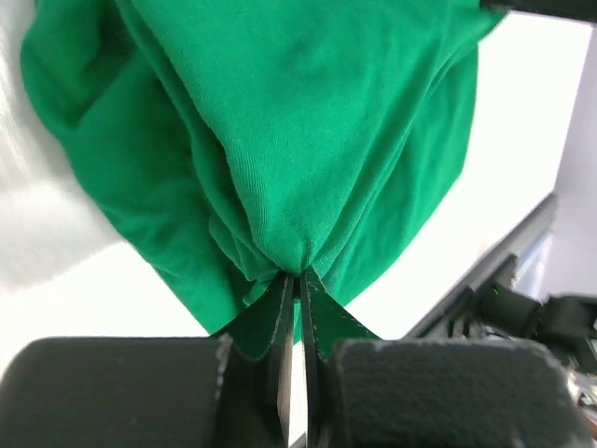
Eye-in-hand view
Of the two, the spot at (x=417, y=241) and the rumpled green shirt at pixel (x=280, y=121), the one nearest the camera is the rumpled green shirt at pixel (x=280, y=121).
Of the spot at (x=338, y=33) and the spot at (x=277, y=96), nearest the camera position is the spot at (x=277, y=96).
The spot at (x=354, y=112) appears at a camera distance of 0.178 m.
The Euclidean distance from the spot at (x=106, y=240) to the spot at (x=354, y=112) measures 0.125 m.
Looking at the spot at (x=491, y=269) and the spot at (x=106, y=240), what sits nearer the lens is the spot at (x=106, y=240).
